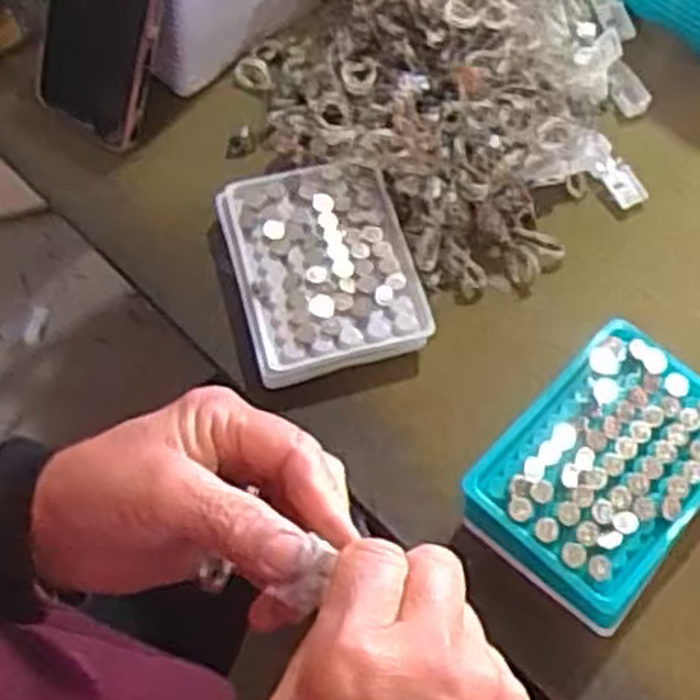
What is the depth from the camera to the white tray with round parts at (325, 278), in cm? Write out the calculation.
Opposite edges: (298, 168), (351, 368)
Actual size across the line of sight ≈ 12.1 cm
Apparent size = √((351 − 298)² + (368 − 168)²) = 207 px
Focal length ≈ 940 px
Depth = focal length × actual size ÷ apparent size = 940 × 12.1 ÷ 207 = 54.9 cm
